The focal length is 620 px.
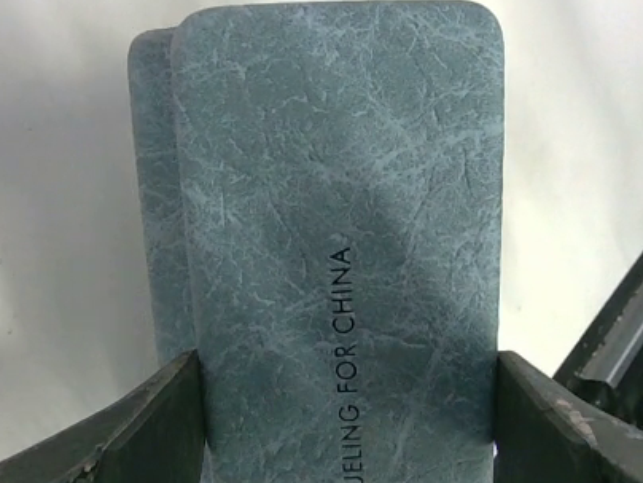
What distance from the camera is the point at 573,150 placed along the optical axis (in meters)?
0.36

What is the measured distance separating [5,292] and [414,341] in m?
0.12

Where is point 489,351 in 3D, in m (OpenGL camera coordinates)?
(0.035, -0.023, -0.128)

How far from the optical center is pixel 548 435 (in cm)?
9.6

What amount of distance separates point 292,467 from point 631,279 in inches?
13.76

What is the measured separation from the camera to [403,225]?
0.12 m

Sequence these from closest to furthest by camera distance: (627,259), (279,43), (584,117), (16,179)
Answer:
(279,43) < (16,179) < (584,117) < (627,259)

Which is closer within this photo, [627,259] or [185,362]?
[185,362]

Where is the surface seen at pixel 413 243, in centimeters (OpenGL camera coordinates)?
(1.8, 0.0, -12.2)

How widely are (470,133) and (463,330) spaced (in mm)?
40

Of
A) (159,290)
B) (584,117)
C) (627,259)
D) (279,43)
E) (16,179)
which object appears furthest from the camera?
(627,259)

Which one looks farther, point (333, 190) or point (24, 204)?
point (24, 204)

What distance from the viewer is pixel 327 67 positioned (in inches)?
4.51

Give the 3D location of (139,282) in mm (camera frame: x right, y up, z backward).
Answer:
(-59, -14, -204)

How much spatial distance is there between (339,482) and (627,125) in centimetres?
35.8

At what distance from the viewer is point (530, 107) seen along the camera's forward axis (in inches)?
13.25

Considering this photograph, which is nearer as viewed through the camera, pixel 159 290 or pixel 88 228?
pixel 159 290

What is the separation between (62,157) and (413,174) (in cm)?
12.1

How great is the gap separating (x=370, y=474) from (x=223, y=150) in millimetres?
75

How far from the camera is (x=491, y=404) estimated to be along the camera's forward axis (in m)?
0.13

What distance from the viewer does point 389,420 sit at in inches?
5.13

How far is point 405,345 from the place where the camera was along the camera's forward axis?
12.7 centimetres

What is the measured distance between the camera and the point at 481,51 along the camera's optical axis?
0.376ft
